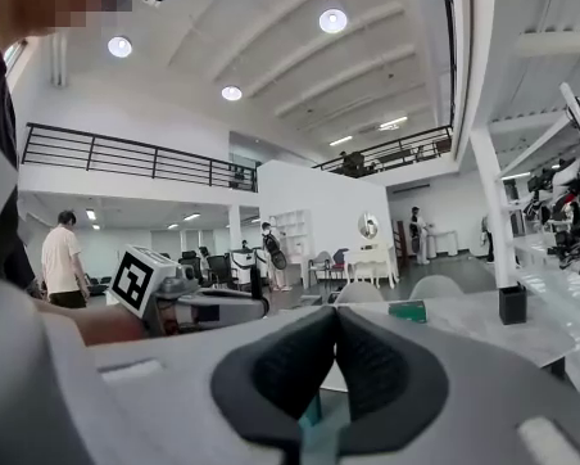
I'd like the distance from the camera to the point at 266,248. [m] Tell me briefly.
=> I'd estimate 5.01 metres.
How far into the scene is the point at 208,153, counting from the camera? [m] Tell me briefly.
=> About 5.52 metres from the camera.
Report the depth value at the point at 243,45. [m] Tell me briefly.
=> Roughly 3.96 metres from the viewpoint.
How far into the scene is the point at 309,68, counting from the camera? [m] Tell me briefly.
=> The camera is 4.96 metres from the point at 309,68.
